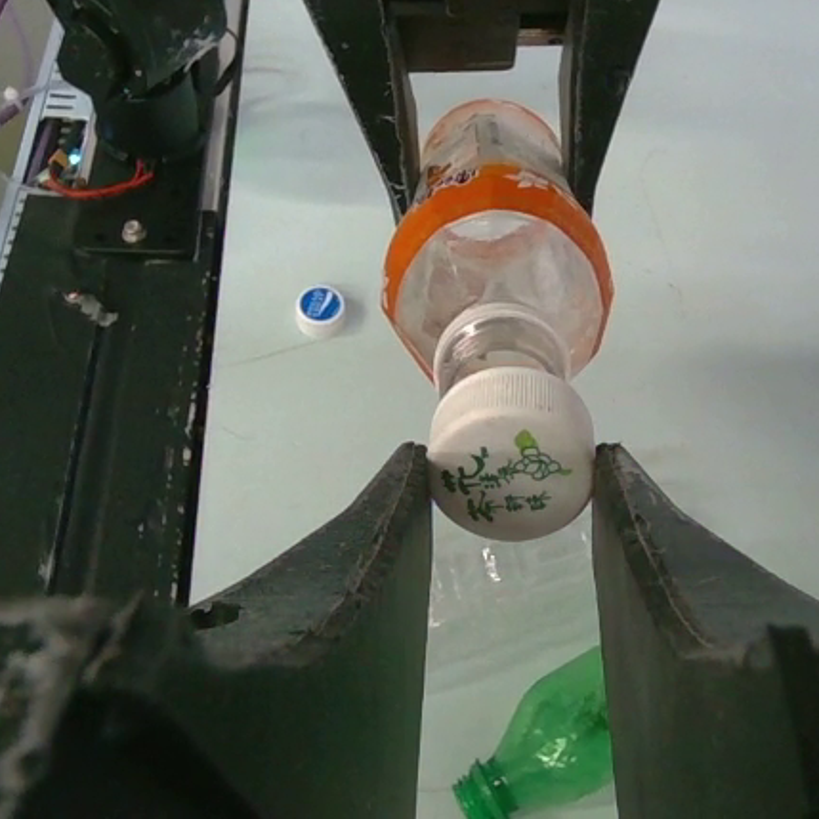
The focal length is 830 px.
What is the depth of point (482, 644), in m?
0.43
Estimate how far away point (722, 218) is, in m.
0.63
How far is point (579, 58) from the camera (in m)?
0.24
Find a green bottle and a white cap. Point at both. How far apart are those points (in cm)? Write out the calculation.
Green bottle: at (546, 770), depth: about 37.9 cm
White cap: at (512, 426), depth: about 13.2 cm
Gap in the image plane: about 17.9 cm
Depth gap = 37.9 - 13.2 = 24.7 cm
Straight-line distance = sqrt(gap in the image plane^2 + depth gap^2) = sqrt(17.9^2 + 24.7^2) = 30.5 cm
